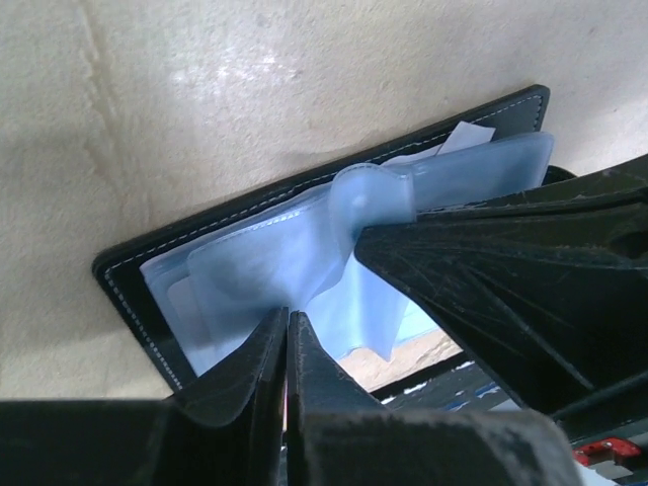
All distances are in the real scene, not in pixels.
The spot at x=409, y=145 and the spot at x=401, y=375 sit about 17.7 cm from each other.
The distance from the camera to the spot at x=584, y=330 comes out to 11.6 cm.
Of the spot at x=401, y=375 and the spot at x=409, y=145, the camera is closer to the spot at x=409, y=145.
The spot at x=358, y=175 sits 13.3 cm from the camera.
Looking at the spot at x=91, y=356 and the spot at x=340, y=38, what sits nearer the lens is the spot at x=340, y=38.
In camera coordinates, the spot at x=169, y=70 has a depth of 9.2 cm.
